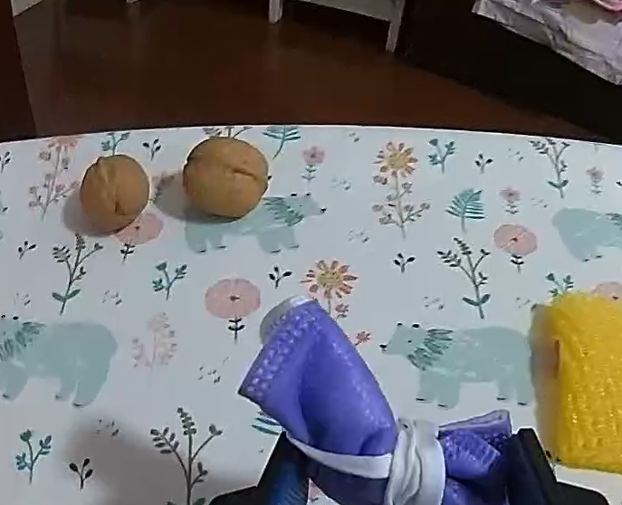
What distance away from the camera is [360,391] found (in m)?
0.10

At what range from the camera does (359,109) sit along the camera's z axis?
1.23 meters

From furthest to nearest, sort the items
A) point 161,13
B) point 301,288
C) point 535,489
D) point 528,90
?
1. point 161,13
2. point 528,90
3. point 301,288
4. point 535,489

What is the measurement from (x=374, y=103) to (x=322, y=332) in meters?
1.20

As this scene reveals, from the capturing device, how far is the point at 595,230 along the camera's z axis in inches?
10.74

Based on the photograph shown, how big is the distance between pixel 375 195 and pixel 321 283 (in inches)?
2.47

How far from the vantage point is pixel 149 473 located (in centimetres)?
18.0

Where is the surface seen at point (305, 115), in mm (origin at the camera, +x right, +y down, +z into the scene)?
(-18, -301, 1206)

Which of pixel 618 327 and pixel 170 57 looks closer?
pixel 618 327

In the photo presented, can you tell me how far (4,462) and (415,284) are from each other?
0.612 feet

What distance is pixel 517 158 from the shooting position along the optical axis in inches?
11.61

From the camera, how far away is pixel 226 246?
0.25 m

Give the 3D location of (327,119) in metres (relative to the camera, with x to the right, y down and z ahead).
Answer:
(0.030, -0.289, 1.200)

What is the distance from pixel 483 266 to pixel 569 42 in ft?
3.35

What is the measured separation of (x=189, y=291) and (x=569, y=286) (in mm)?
175

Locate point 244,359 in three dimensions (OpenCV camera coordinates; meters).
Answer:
(-0.026, 0.041, 0.213)

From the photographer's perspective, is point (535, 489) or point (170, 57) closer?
point (535, 489)

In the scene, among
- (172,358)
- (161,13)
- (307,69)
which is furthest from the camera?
(161,13)

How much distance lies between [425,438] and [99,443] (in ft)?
0.44

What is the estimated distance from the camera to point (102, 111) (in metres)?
1.22

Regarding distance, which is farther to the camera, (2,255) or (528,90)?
(528,90)

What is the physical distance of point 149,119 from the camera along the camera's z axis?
3.902 feet

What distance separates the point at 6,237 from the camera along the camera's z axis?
0.25m
